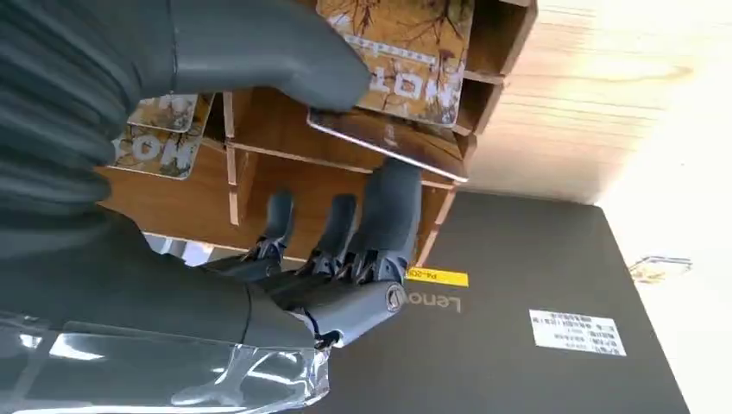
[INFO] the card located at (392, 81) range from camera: 13 cm
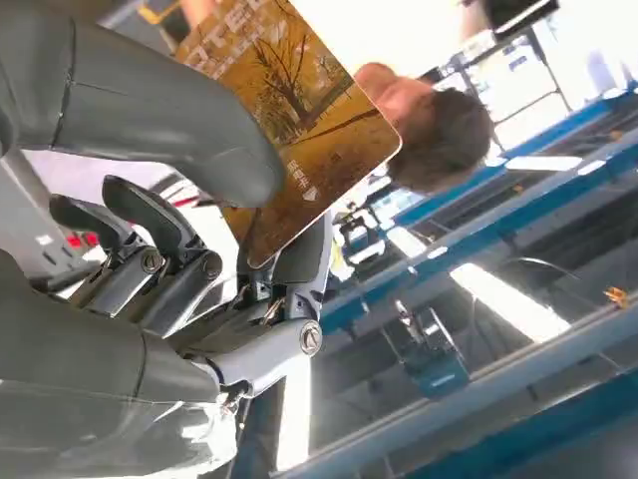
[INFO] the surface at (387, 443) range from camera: 158 cm
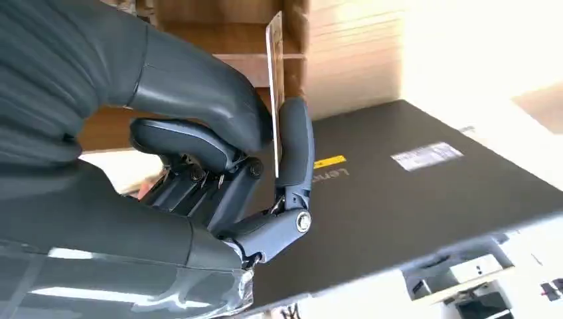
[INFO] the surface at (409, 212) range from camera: 25 cm
